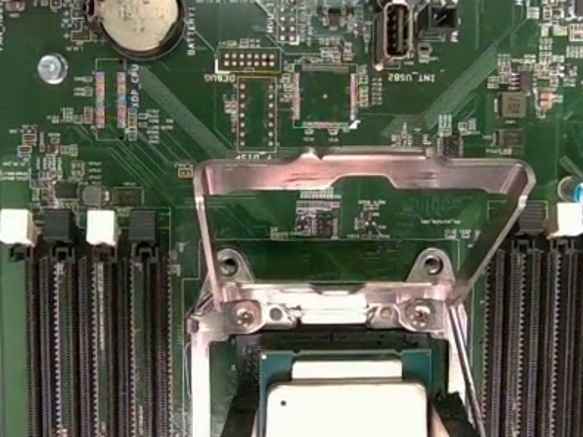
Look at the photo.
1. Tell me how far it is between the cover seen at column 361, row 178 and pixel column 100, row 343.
About 3.3 inches
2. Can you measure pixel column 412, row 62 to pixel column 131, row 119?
About 3.0 inches
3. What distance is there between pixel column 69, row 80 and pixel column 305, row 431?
About 4.3 inches
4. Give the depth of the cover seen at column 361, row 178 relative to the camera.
About 6.3 inches
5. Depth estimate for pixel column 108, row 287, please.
About 6.1 inches
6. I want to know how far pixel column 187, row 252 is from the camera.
About 6.2 inches
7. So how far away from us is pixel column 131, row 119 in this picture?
About 6.1 inches
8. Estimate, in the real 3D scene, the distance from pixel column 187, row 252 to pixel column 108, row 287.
About 0.9 inches
